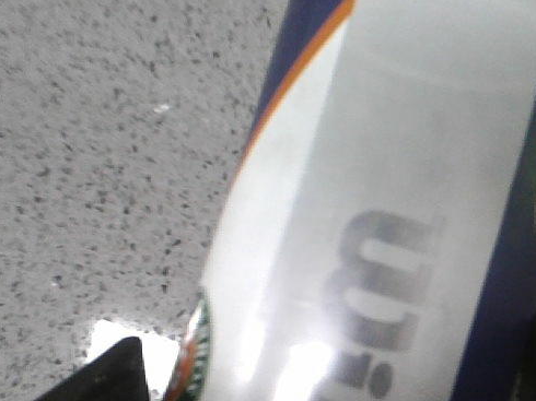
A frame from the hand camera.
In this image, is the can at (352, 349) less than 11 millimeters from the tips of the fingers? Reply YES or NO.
NO.
